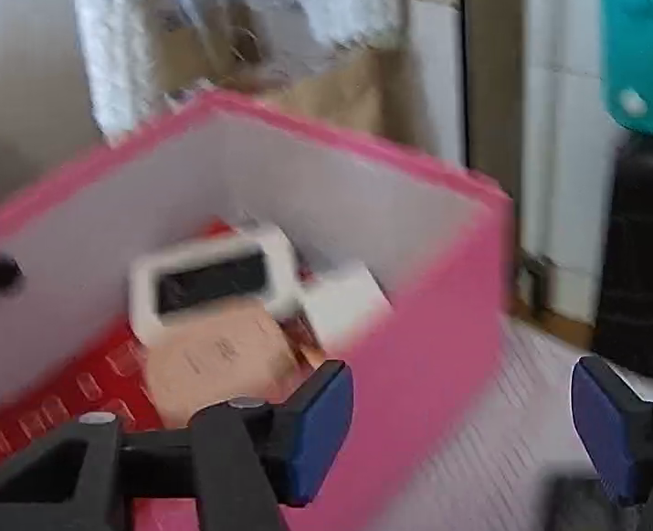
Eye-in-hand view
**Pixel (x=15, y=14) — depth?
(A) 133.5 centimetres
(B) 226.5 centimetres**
A

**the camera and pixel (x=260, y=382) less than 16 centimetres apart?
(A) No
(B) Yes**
A

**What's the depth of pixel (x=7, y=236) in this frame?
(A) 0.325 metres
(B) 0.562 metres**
A

